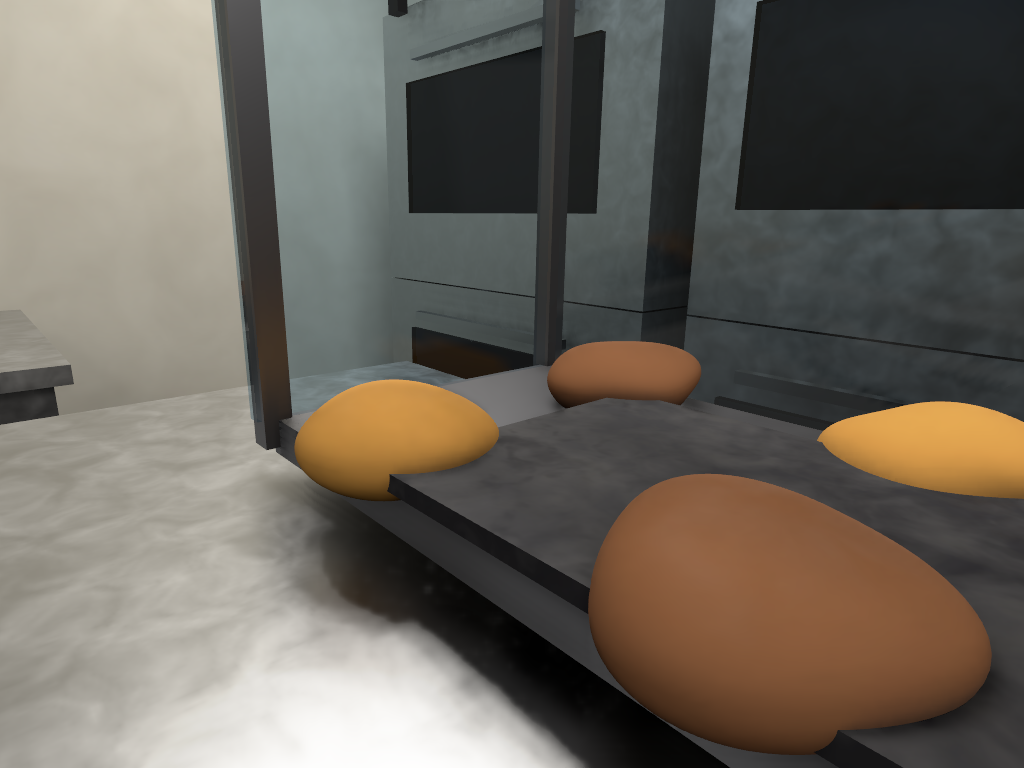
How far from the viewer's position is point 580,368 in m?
0.679

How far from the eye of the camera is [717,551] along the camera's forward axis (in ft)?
0.900

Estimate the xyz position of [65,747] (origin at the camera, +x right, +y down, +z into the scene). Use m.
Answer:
(-0.234, 0.191, 0.321)

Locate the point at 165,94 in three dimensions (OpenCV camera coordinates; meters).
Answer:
(-1.280, -1.070, 2.258)

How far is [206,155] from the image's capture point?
2.389m

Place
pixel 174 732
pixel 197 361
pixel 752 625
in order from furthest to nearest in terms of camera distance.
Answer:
pixel 197 361
pixel 174 732
pixel 752 625

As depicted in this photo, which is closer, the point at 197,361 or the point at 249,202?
the point at 249,202

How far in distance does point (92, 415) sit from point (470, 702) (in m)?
0.764

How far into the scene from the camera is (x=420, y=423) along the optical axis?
0.464m

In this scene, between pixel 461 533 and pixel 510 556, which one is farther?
pixel 461 533

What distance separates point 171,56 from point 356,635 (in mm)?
2563

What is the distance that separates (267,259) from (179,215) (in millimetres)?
2118

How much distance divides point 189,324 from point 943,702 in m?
2.700

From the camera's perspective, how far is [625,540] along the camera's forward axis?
304 millimetres

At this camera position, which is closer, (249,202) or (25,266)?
(249,202)

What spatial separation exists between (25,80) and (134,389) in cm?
108.9

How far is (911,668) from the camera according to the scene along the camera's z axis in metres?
0.230

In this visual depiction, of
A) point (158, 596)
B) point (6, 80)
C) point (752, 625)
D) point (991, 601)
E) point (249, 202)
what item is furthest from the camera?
point (6, 80)

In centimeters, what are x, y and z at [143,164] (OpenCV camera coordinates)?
(-136.0, -81.0, 225.5)

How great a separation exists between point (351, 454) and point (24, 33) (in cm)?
240.6

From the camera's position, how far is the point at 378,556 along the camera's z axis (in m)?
0.509

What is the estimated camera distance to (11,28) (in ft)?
6.378

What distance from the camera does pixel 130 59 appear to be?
216.6 cm
